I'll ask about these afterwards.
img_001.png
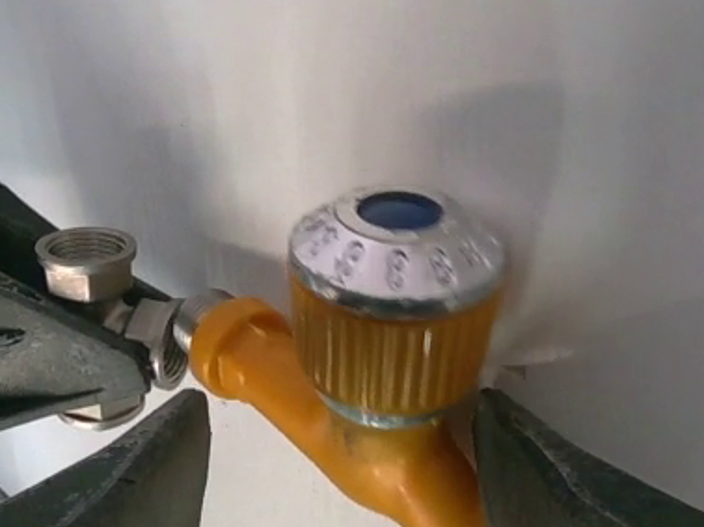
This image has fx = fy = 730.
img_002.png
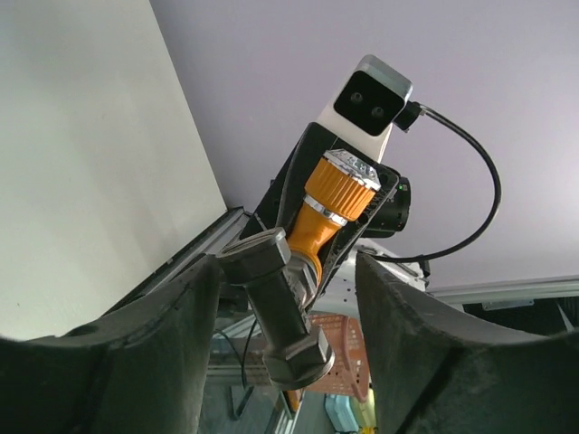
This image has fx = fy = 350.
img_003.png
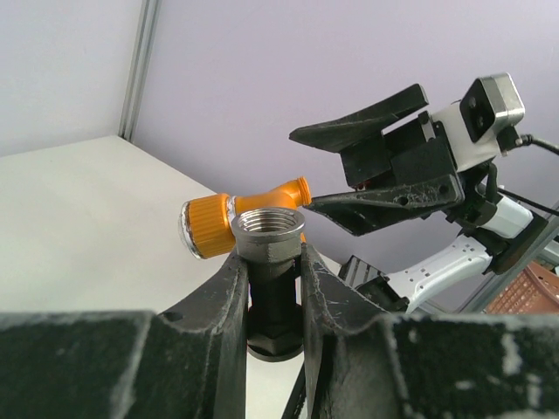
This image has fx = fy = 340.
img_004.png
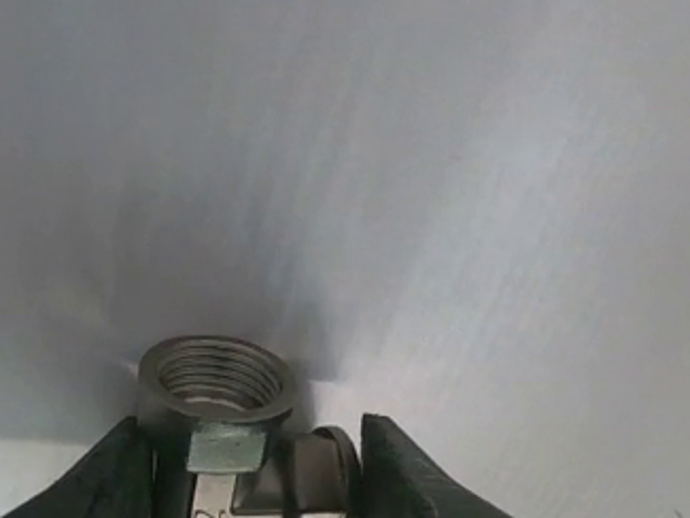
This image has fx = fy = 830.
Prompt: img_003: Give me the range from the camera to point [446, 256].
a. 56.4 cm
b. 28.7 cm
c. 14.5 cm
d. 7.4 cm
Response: a

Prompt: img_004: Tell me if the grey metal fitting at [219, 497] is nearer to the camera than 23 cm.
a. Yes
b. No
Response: a

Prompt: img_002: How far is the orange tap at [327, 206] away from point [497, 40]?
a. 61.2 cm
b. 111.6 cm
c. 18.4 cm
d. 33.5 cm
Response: a

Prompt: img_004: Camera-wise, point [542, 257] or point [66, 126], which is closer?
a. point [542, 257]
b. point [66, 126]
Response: b

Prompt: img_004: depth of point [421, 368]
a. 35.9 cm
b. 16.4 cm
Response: b

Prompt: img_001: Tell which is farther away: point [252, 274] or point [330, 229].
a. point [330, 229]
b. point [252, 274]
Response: b

